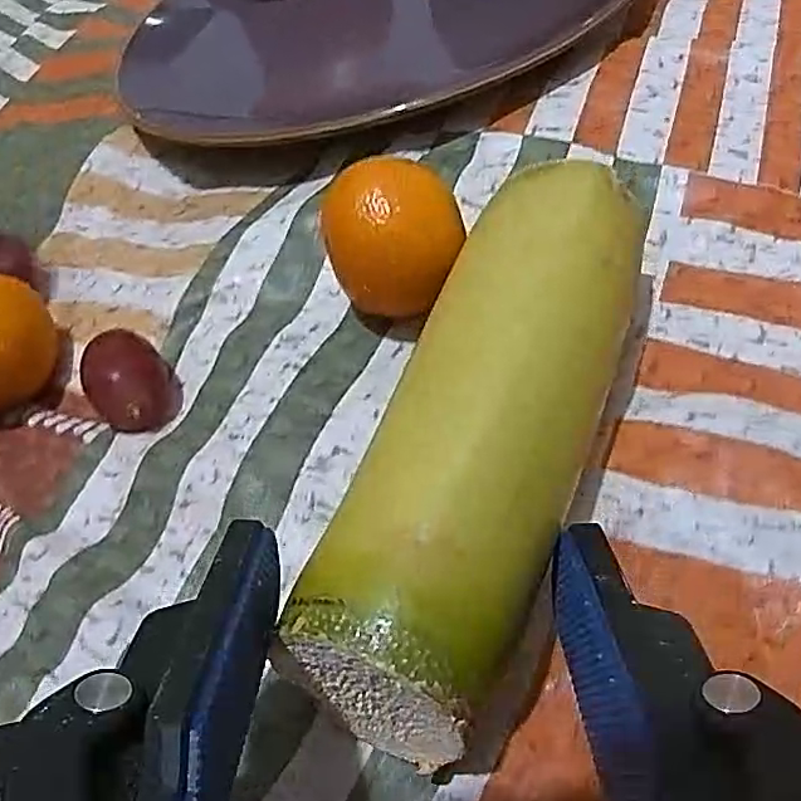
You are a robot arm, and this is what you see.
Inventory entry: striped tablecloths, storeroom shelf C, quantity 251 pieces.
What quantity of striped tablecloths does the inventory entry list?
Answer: The entry lists 251 pieces.
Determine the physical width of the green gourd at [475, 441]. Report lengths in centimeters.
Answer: 3.2 centimetres
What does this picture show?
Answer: It shows a gripper with its jaws on either side of a long green vegetable on a striped cloth, with some small fruits and a dark plate nearby.
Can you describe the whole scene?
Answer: A long, pale green vegetable with a cut end lies on a patterned cloth between the two jaws of a gripper. Small orange fruits and dark red grape-like fruits sit to its left. Part of a dark, shiny plate is visible at the top.
